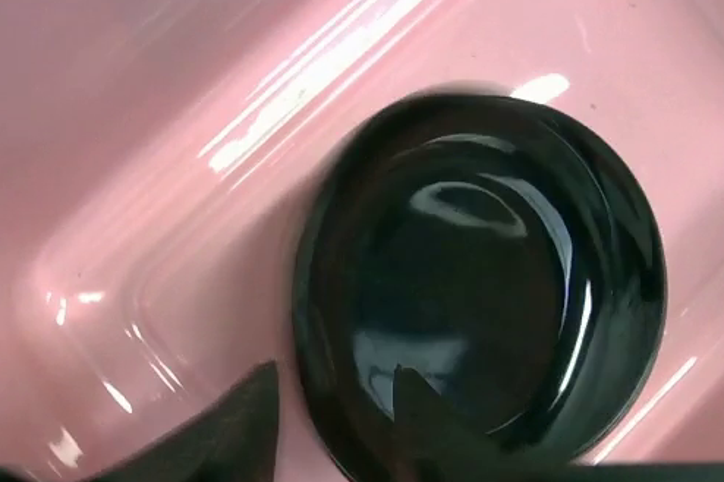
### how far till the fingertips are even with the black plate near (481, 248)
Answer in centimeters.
8.0 cm

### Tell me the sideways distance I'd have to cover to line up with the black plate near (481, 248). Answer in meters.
0.053 m to the right

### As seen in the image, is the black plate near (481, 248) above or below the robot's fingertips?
above

